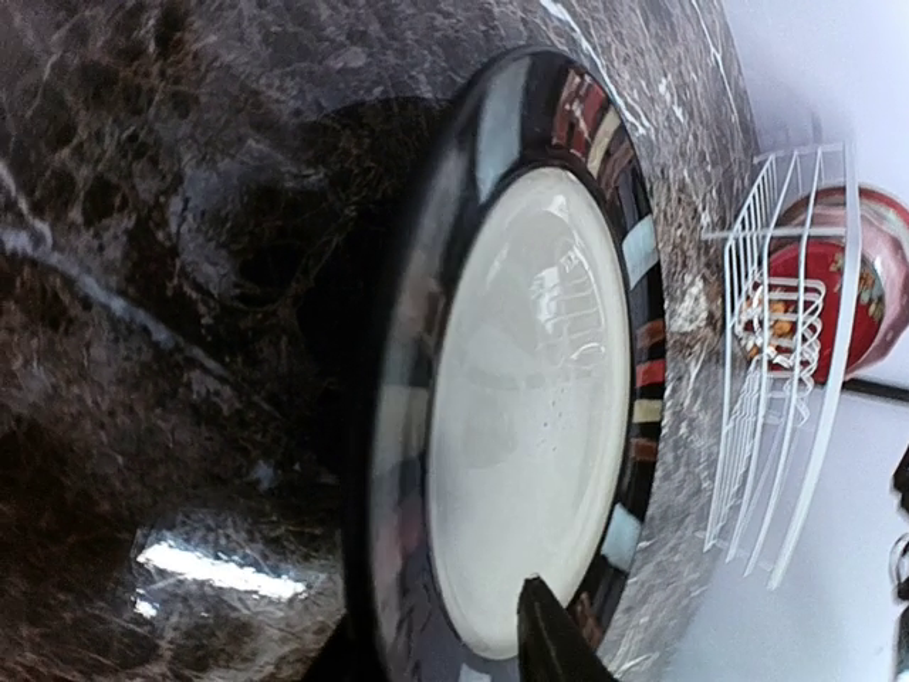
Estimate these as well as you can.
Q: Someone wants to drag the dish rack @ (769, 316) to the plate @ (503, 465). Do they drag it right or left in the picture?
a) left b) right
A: a) left
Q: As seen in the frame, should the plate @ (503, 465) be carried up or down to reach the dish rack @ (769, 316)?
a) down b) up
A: b) up
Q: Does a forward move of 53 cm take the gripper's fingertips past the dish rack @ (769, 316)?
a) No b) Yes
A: b) Yes
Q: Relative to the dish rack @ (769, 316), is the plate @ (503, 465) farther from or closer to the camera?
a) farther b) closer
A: b) closer
